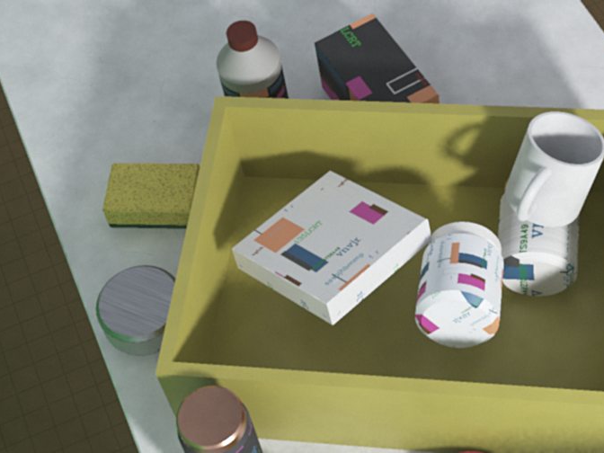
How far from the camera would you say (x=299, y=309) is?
4.349ft

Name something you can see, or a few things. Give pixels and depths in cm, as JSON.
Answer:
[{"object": "mug", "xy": [549, 179], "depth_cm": 120.2}, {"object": "sponge", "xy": [150, 195], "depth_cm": 138.5}, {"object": "can", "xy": [136, 308], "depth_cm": 131.1}, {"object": "box", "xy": [332, 246], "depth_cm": 123.7}]

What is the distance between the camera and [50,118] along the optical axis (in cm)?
149.9

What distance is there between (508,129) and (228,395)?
0.377 m

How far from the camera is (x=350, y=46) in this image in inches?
55.24

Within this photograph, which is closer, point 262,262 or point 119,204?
point 262,262

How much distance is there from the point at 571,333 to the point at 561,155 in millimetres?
166

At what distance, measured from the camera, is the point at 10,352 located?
7.286ft

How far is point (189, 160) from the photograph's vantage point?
1444mm

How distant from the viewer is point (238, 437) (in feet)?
3.678

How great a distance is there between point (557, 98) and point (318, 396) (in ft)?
1.499

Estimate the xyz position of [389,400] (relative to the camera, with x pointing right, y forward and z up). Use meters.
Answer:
(0.073, 1.154, -0.146)

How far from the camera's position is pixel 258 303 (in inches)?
52.56

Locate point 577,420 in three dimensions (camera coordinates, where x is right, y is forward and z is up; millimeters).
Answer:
(227, 1136, -160)

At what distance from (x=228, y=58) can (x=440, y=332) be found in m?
0.358

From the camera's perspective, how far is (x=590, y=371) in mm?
1253
